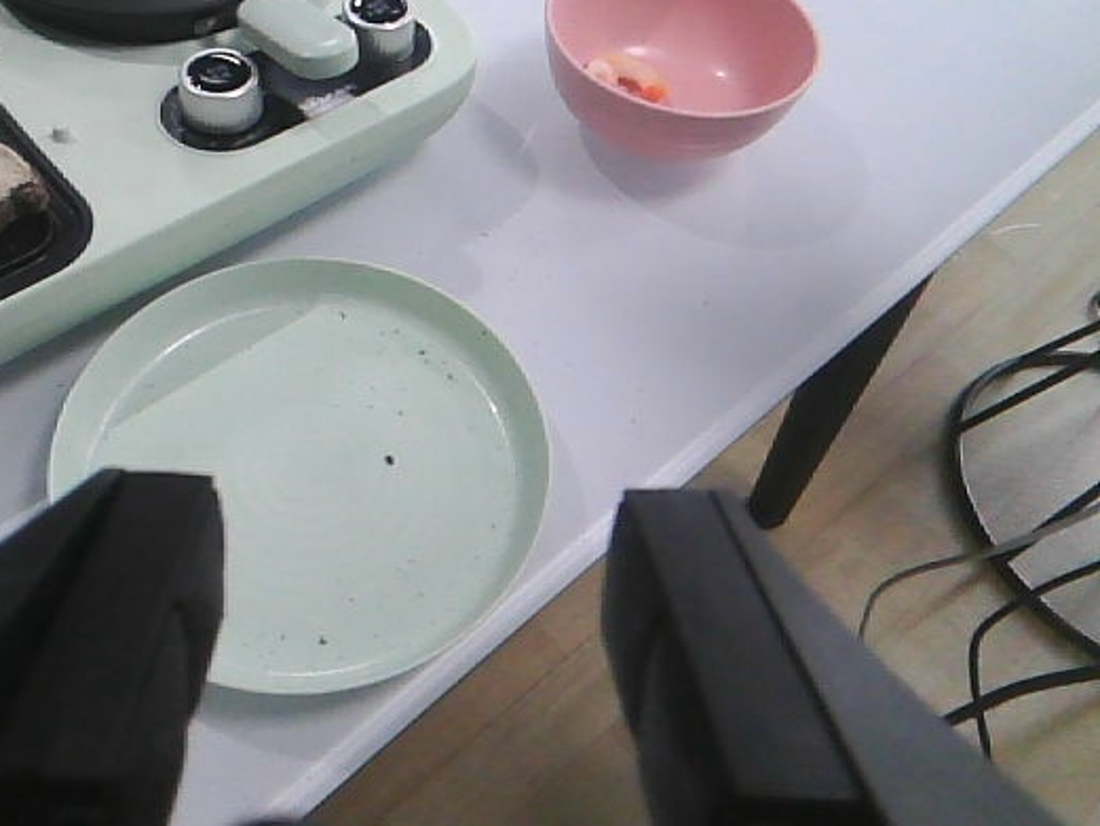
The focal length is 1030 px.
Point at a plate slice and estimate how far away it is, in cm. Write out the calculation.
Pixel: (362, 421)
Edges: (168, 293), (460, 633)
Size in the image = √((460 - 168)² + (633 - 293)²) = 448 px
Physical size ≈ 17.9 cm
Distance from the camera = focal length · physical size / size in the image = 1030 · 17.9 / 448 = 41.2 cm
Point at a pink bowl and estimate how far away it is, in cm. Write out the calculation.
Pixel: (731, 47)
Edges: (550, 54), (818, 54)
Size in the image = 818 - 550 = 268 px
Physical size ≈ 13.2 cm
Distance from the camera = focal length · physical size / size in the image = 1030 · 13.2 / 268 = 50.7 cm
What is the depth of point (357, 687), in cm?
34.1
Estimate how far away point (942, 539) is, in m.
1.291
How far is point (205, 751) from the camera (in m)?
0.339
